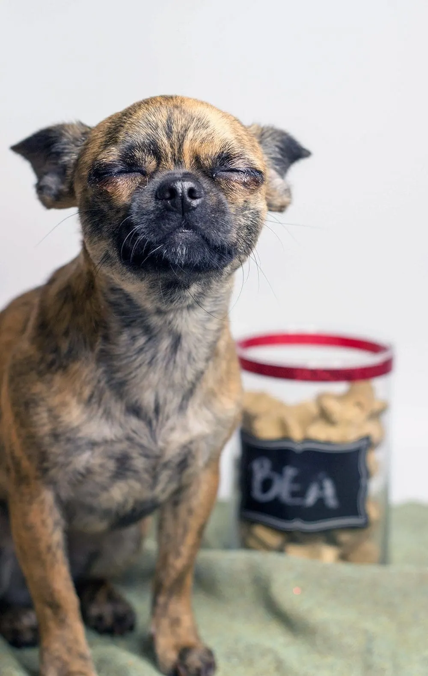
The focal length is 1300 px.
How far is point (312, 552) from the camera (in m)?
0.902
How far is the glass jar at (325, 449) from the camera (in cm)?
90.2
